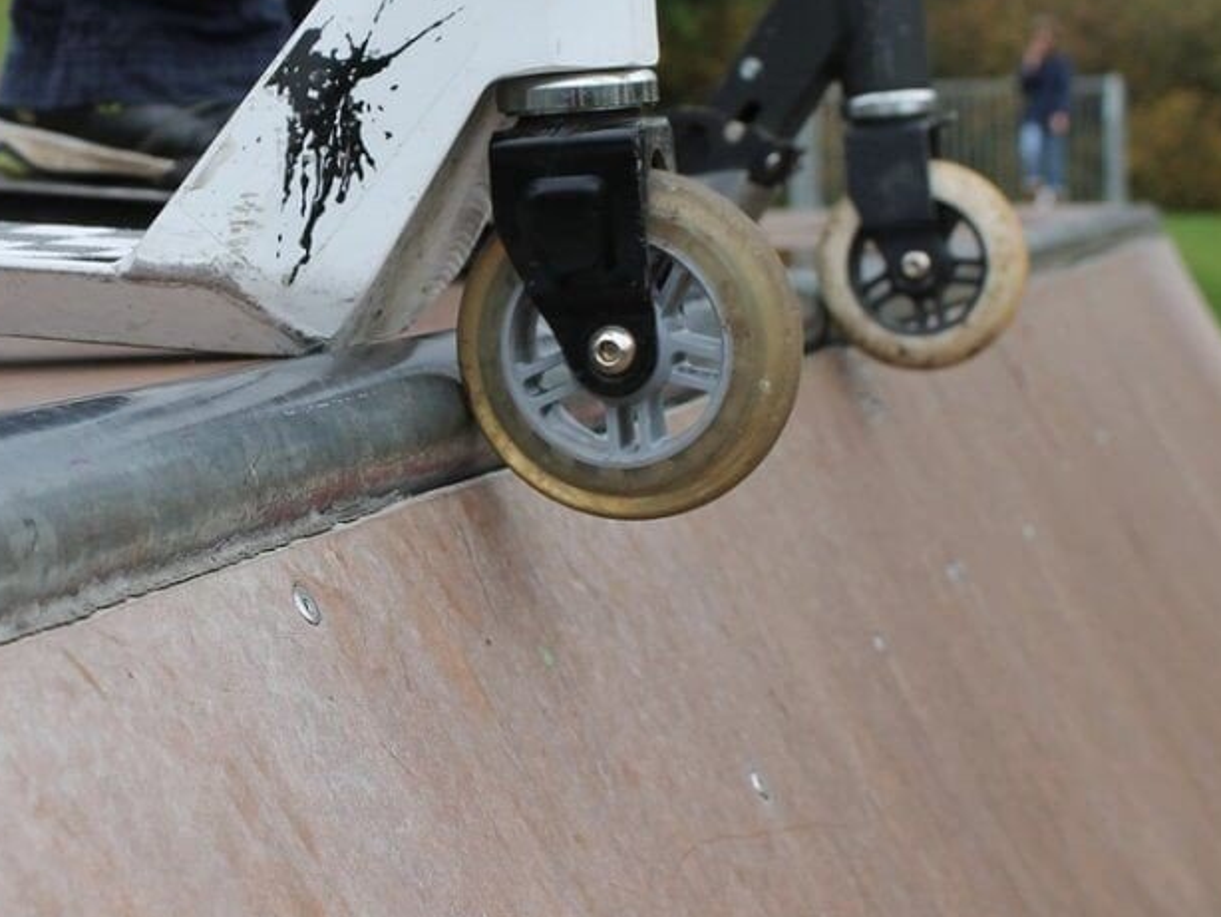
[request] How much distance lies between the scooter wheel with gray hub at [685, 388] and the spot at [617, 414], point to point? A rough figure will do.
[reply] about 21 millimeters
[request] Tell me the distance between the camera and the scooter wheel with gray hub at [685, 388]. A rough figure will do.
[reply] about 1057 millimeters
[request] Tell me the distance between the camera and the spot at [350, 178]. A rough figure will do.
[reply] about 1111 millimeters
[request] How far does the camera sit from the spot at [617, 414]? A rough figure will do.
[reply] about 1059 millimeters
[request] Could you estimate how far the spot at [442, 390] is from the camera? A rough figure will do.
[reply] about 1083 millimeters
